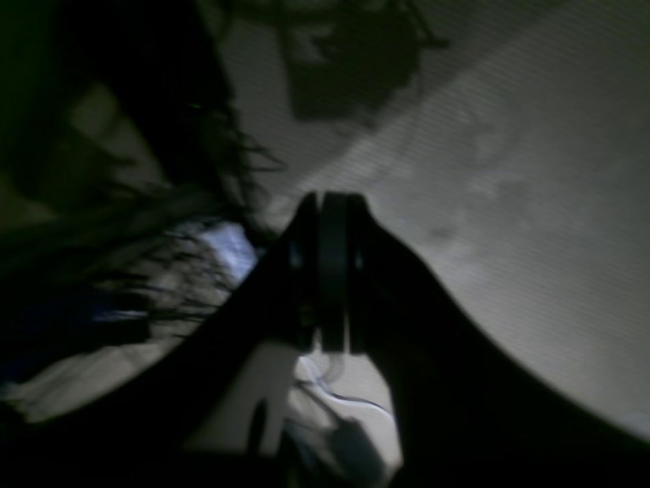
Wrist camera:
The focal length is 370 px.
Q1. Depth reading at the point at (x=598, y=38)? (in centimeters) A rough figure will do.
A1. Roughly 13 cm.

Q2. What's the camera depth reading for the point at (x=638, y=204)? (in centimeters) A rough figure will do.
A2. Roughly 15 cm.

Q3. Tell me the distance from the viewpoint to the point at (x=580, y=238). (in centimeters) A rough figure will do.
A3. Roughly 15 cm.

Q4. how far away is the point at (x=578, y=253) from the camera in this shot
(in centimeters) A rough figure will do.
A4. Roughly 15 cm.

